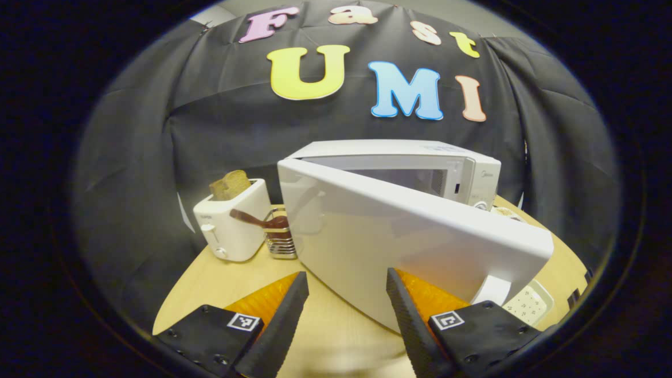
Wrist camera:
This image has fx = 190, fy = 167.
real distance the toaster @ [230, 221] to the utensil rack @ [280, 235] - 5.0 inches.
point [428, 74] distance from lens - 25.6 inches.
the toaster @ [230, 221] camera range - 14.5 inches.
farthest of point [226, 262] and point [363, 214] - Point [226, 262].
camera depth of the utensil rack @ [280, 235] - 16.2 inches.
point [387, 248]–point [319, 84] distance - 30.0 inches.
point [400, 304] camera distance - 3.6 inches.
